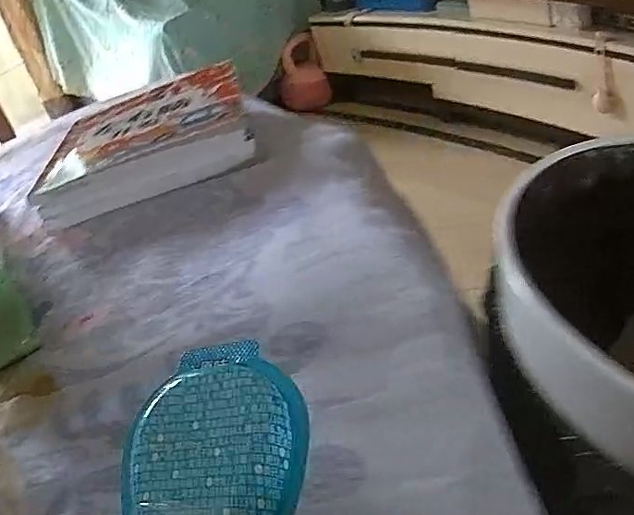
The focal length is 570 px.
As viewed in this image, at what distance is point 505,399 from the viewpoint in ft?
0.56

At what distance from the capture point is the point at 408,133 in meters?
1.54

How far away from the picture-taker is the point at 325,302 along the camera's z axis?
0.21m

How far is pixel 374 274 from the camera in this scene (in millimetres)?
221

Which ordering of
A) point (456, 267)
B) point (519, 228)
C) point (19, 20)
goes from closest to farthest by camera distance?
1. point (519, 228)
2. point (456, 267)
3. point (19, 20)

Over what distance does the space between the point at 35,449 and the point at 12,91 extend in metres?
2.43

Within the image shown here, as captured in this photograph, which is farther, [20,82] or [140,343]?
[20,82]

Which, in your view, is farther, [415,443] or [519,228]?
[519,228]

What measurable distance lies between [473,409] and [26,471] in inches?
6.17

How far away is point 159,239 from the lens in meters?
0.30

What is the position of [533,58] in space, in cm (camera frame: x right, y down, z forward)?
(51.3, -47.5, 120.2)

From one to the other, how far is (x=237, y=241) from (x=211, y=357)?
0.514 feet

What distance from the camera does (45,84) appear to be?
2072mm

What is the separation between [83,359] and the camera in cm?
22.5

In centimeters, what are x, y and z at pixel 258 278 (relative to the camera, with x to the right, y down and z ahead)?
(-2.5, 0.9, 23.9)

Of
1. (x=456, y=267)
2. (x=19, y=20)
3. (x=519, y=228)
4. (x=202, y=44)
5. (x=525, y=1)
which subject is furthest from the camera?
(x=19, y=20)

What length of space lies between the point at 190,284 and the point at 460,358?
0.13 m

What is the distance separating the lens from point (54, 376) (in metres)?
0.22

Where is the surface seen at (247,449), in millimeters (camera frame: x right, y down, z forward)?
(-13, 36, 101)

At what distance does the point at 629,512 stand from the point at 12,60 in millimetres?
2512

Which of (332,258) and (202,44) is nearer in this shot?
(332,258)

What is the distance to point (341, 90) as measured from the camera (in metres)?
1.78

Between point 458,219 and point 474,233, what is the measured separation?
0.200 feet
